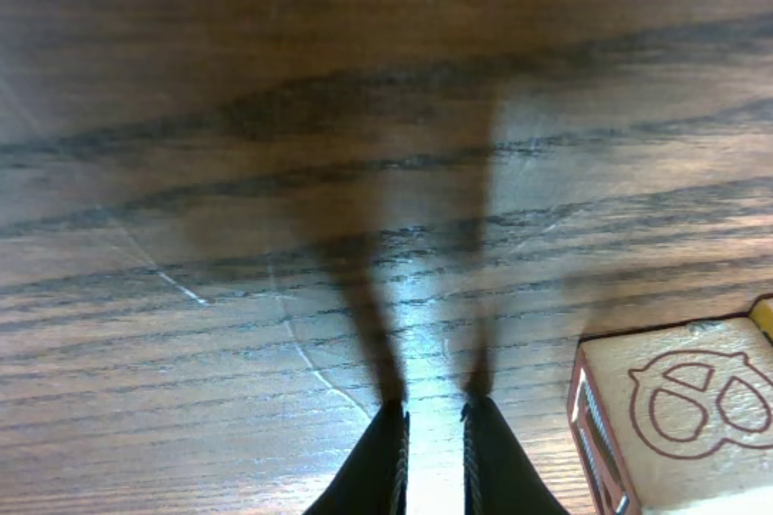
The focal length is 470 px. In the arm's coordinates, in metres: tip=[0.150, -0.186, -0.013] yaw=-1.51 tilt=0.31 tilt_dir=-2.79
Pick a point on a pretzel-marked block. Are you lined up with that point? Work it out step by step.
Pretzel-marked block: pixel (705, 435)
Spot straight below the gripper: (422, 412)
Gap right in the image ≈ 0.040 m
Gap up in the image ≈ 0.026 m, after correcting for the viewing angle (in raw pixels, the point is below the landing spot)
Image right, in the arm's axes = (cos(yaw), sin(yaw)) = (cos(-1.51), sin(-1.51)) = (0.061, -0.998)
Image up, in the arm's axes = (-sin(yaw), cos(yaw)) = (0.998, 0.061)
Move = gap right × image right + gap up × image up = 0.040 × (0.061, -0.998) + 0.026 × (0.998, 0.061) = (0.028, -0.038) m
Goal = tip + move = (0.150, -0.186) + (0.028, -0.038) = (0.178, -0.224) m
Length of the move = √(0.028² + (-0.038)²) = 0.047 m
Lined up (within 0.02 m)? 0.047 ≥ 0.02, so no
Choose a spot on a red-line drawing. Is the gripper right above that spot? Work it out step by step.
Red-line drawing: pixel (723, 402)
Spot straight below the gripper: (422, 412)
Gap right in the image ≈ 0.045 m
Gap up in the image ≈ 0.026 m
Image right, in the arm's axes = (cos(yaw), sin(yaw)) = (cos(-1.51), sin(-1.51)) = (0.061, -0.998)
Image up, in the arm's axes = (-sin(yaw), cos(yaw)) = (0.998, 0.061)
Move = gap right × image right + gap up × image up = 0.045 × (0.061, -0.998) + 0.026 × (0.998, 0.061) = (0.029, -0.043) m
Goal = tip + move = (0.150, -0.186) + (0.029, -0.043) = (0.179, -0.229) m
Length of the move = √(0.029² + (-0.043)²) = 0.052 m
Lined up (within 0.02 m)? 0.052 ≥ 0.02, so no
